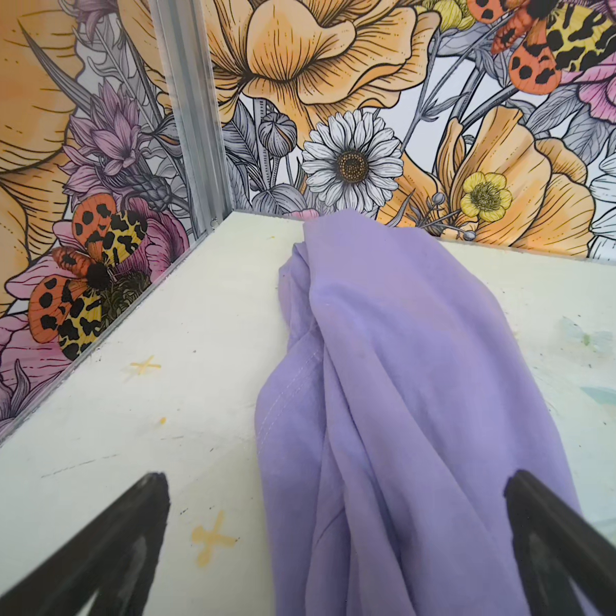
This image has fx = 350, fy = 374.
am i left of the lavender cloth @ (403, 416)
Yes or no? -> yes
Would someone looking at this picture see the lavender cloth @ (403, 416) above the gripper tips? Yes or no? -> yes
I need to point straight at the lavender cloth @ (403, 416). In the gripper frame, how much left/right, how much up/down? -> 3.6 cm to the right, 4.5 cm down
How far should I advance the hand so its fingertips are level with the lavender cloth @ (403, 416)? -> roughly 7.4 cm
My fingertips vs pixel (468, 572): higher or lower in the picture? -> higher
